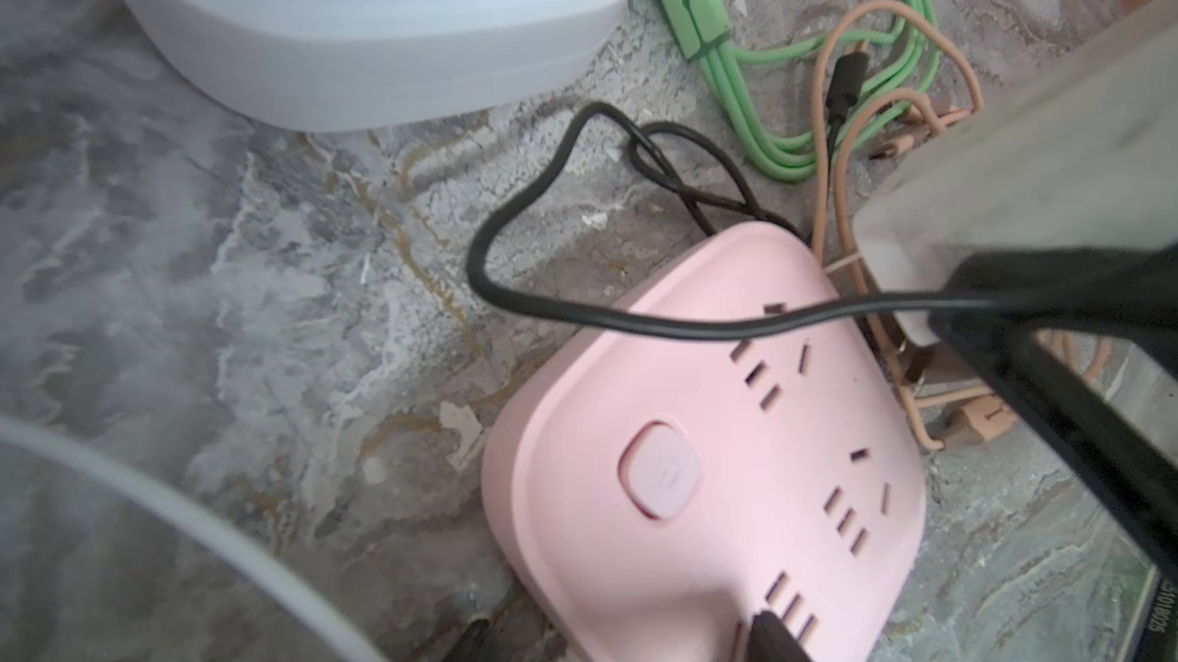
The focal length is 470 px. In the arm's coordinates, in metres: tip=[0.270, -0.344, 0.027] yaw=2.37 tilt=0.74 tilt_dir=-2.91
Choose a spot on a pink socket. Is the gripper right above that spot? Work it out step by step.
Pink socket: pixel (748, 464)
Where the gripper would land: (616, 644)
Offset right in the image ≈ 0.027 m
Offset up in the image ≈ 0.032 m
Image right, in the arm's axes = (cos(yaw), sin(yaw)) = (cos(2.37), sin(2.37)) = (-0.717, 0.697)
Image up, in the arm's axes = (-sin(yaw), cos(yaw)) = (-0.697, -0.717)
Move = offset right × image right + offset up × image up = 0.027 × (-0.717, 0.697) + 0.032 × (-0.697, -0.717) = (-0.042, -0.004) m
New position = tip + move = (0.270, -0.344) + (-0.042, -0.004) = (0.228, -0.348) m
Distance to move = √((-0.042)² + (-0.004)²) = 0.042 m
Lined up (within 0.02 m)? 0.042 ≥ 0.02, so no
